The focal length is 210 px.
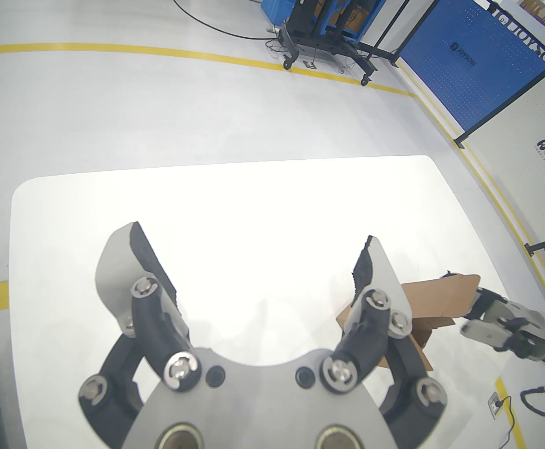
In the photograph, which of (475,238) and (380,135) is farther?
(380,135)

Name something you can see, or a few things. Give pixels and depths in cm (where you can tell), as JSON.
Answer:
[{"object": "carton", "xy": [437, 296]}, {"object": "counter", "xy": [257, 191], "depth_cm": 37.4}]

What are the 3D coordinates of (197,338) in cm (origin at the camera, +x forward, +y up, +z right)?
(24.2, -13.6, -8.9)

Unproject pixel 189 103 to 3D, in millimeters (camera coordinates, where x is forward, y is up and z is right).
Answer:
(1256, 741, -508)

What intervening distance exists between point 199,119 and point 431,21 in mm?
3397

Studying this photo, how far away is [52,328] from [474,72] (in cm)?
376.4

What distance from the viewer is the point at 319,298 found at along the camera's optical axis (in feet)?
1.10

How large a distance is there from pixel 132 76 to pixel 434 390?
5.659 feet

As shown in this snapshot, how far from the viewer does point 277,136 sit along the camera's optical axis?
4.609 ft

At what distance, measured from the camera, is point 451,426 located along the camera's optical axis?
0.34 metres

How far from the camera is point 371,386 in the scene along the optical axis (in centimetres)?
31.1

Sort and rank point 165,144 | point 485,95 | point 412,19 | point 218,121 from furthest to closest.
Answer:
point 412,19 > point 485,95 > point 218,121 > point 165,144

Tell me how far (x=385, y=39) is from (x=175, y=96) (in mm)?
3065

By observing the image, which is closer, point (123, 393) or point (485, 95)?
point (123, 393)

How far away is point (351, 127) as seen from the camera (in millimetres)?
1798

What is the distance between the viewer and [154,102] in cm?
116.3

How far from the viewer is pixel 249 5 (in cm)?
224.9

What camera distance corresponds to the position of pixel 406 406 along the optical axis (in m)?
0.06
